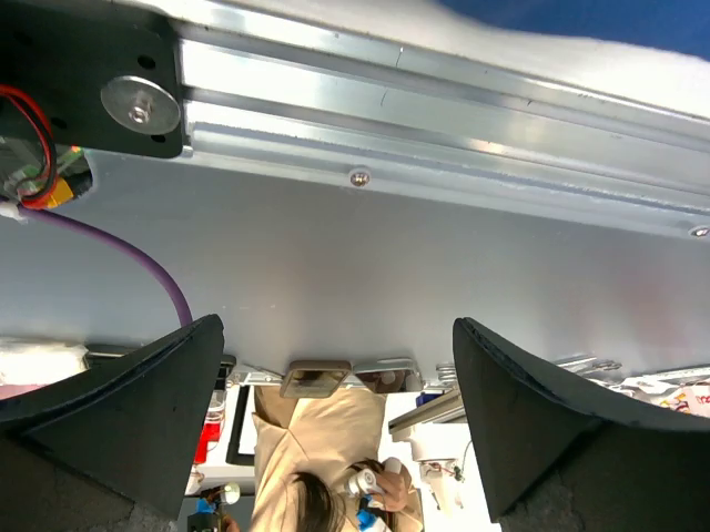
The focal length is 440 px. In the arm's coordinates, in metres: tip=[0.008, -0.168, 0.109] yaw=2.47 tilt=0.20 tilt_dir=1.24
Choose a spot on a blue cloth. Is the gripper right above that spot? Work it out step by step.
Blue cloth: at (663, 24)
Spot straight below the gripper: (330, 109)
Gap right in the picture: about 0.130 m
Gap up in the picture: about 0.038 m
Picture right, in the arm's axes = (cos(yaw), sin(yaw)) = (cos(2.47), sin(2.47)) = (-0.783, 0.622)
Picture up, in the arm's axes = (-sin(yaw), cos(yaw)) = (-0.622, -0.783)
Move = gap right * picture right + gap up * picture up = 0.130 * (-0.783, 0.622) + 0.038 * (-0.622, -0.783) = (-0.125, 0.051) m
Goal = tip + move = (0.008, -0.168) + (-0.125, 0.051) = (-0.117, -0.117) m
Distance to move = sqrt((-0.125)^2 + 0.051^2) = 0.135 m
Lined up (within 0.02 m)? 0.135 >= 0.02, so no
